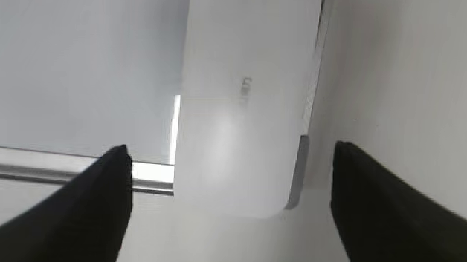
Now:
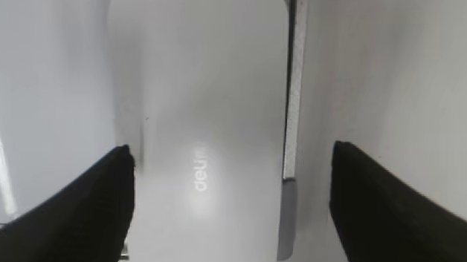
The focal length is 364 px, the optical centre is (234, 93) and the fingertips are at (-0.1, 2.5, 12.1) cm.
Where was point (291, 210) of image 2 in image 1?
[303, 162]
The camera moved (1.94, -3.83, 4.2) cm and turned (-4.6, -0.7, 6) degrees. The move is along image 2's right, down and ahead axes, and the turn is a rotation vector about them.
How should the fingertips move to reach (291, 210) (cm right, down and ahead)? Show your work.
Same point in image 1: (303, 162)
Lens distortion: small
Corrected for the turn = (303, 162) rotated by (4.6, 0.7, -6) degrees = (312, 125)
Parallax in y = 125 − 210 = -85 px
Pixels from centre = 125 − 93 = 32 px
Depth = (focal length × move down − pixels from centre × move ahead) / parallax = (364 × (-3.83) − 32 × 4.2) / (-85) = (-1394.12 − 134.4) / (-85) = -1528.52 / (-85) = 18.0 cm
Right of the camera = (x − centre x) × depth / focal length = (291 − 234) × 18.0 / 364 = 2.8 cm
Down from the camera = (y − centre y) × depth / focal length = (210 − 93) × 18.0 / 364 = 5.8 cm
Offset = (right, down, depth) − fingertips = (2.8, 5.8, 18.0) − (-0.1, 2.5, 12.1) = (2.9, 3.3, 5.9) cm
Between the fingers? no
